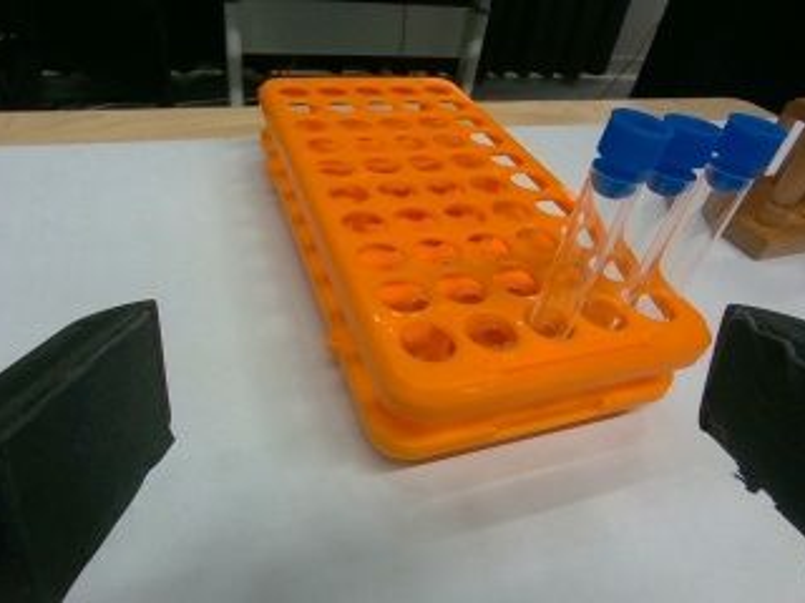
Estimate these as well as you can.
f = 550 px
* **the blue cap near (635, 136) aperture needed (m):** 0.015
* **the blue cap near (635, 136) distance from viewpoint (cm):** 13.6
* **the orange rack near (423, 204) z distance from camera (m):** 0.235
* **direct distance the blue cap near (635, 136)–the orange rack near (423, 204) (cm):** 10.9
